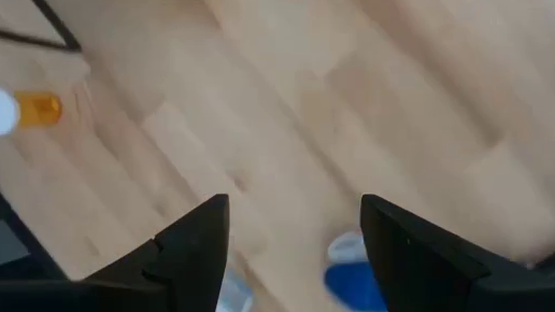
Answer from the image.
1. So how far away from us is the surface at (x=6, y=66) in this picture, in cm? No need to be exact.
38 cm.
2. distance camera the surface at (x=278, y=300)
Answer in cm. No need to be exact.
39 cm.
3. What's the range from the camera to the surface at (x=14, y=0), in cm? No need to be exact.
37 cm.
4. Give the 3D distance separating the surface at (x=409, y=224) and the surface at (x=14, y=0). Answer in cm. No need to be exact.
47 cm.
